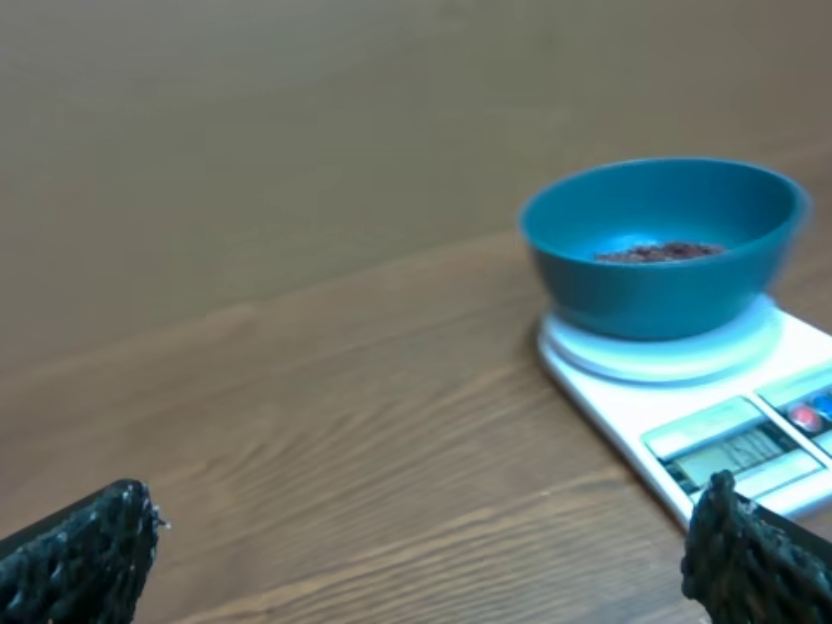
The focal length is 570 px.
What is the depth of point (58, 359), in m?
0.57
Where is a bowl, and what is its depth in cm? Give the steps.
Position in the image: (663, 285)
Endpoints: (531, 249), (787, 249)
Apparent size = 787 - 531 = 256 px
True size ≈ 13.7 cm
Distance from the camera = focal length * true size / apparent size = 570 * 13.7 / 256 = 30.5 cm
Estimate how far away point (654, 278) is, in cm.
29.6
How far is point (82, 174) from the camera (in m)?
0.52
